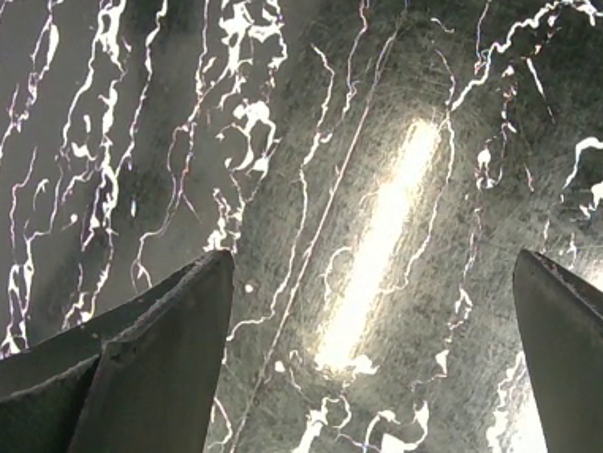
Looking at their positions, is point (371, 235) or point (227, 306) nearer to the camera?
point (227, 306)

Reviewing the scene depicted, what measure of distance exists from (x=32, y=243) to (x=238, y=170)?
0.660 ft

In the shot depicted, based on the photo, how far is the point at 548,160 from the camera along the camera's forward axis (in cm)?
27.2

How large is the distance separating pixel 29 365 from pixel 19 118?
431 millimetres

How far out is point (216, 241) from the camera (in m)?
0.386

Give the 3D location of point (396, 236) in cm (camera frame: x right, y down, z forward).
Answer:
(4.9, 0.5, 31.9)

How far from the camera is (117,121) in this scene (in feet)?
1.374

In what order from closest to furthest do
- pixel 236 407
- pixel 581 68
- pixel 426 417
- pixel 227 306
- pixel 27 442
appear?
pixel 27 442 → pixel 227 306 → pixel 581 68 → pixel 426 417 → pixel 236 407

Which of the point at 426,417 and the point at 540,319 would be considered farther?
the point at 426,417

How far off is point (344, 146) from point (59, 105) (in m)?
0.228

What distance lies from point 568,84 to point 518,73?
0.078 ft

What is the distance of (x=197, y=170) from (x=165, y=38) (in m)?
0.084

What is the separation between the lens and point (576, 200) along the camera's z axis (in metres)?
0.267

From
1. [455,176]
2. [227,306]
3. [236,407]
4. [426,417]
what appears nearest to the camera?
[227,306]

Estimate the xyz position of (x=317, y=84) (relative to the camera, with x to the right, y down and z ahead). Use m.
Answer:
(0.009, -0.077, 0.333)

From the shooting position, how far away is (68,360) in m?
0.090

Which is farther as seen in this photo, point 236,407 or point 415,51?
point 236,407

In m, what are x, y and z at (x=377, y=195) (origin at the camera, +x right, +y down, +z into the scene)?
(0.040, -0.016, 0.322)

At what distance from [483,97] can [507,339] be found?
11.7cm

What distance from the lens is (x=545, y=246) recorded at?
0.911 feet

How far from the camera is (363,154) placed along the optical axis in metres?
0.323

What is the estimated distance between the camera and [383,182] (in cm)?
31.9

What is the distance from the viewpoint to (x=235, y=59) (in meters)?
0.360
